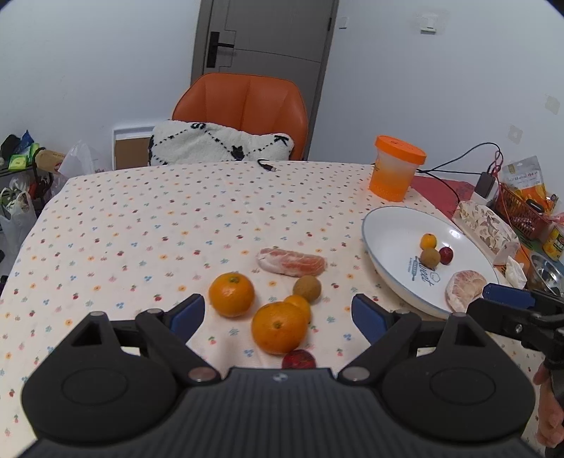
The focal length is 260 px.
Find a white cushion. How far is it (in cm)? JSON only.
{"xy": [219, 143], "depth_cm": 78.0}
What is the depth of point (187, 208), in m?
0.343
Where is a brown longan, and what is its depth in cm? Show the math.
Pixel: (307, 289)
Endpoints: (296, 281), (320, 294)
Size in pixels = sqrt((320 - 296)^2 + (294 - 281)^2) = 27 px
Real size: about 2.6 cm
Depth = focal length * real size / size in pixels = 260 * 2.6 / 27 = 25.0 cm
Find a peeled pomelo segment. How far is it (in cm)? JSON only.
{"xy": [291, 261], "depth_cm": 25.9}
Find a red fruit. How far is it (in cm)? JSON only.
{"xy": [299, 359], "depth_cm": 17.4}
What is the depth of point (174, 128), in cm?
74.8
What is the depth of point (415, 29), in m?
0.821
